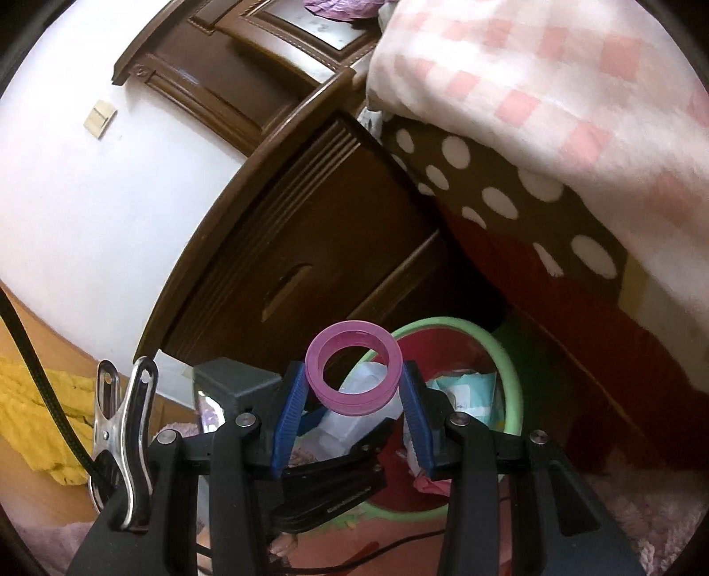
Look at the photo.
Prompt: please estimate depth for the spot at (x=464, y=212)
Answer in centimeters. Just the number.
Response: 21.5

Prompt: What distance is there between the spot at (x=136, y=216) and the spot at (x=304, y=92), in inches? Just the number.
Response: 19.9

